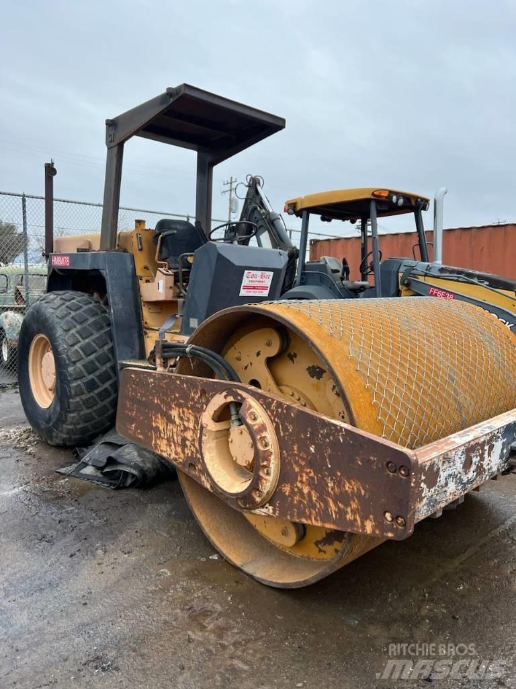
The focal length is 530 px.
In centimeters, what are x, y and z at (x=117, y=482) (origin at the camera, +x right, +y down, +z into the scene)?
(-89, 87, 335)

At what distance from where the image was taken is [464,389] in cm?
222

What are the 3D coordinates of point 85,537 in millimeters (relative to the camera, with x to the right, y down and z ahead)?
(-904, 1010, 2779)

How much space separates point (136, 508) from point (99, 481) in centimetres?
45

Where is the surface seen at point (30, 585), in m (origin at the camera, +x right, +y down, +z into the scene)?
(-1.01, 1.07, 2.36)

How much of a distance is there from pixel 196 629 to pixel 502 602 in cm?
128

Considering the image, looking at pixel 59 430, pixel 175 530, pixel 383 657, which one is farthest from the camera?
pixel 59 430

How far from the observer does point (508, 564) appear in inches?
99.0

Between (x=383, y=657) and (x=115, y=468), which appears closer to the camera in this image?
(x=383, y=657)

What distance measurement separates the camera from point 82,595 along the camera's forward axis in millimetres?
2273

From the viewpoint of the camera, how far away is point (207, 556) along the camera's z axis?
101 inches

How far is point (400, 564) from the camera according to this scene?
2.51m

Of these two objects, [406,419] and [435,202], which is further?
[435,202]

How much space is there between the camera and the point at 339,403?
2006mm

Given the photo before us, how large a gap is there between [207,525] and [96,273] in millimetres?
2520

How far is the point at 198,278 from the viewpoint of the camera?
3.36 metres

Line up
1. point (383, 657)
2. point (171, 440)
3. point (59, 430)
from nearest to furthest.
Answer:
point (383, 657) → point (171, 440) → point (59, 430)

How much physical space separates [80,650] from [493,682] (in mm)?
1445

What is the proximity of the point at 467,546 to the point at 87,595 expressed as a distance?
1846 mm

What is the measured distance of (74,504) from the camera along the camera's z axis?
10.4ft

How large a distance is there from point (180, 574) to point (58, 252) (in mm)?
3340

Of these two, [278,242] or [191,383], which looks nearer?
[191,383]

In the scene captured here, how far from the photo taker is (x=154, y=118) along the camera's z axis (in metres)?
3.42
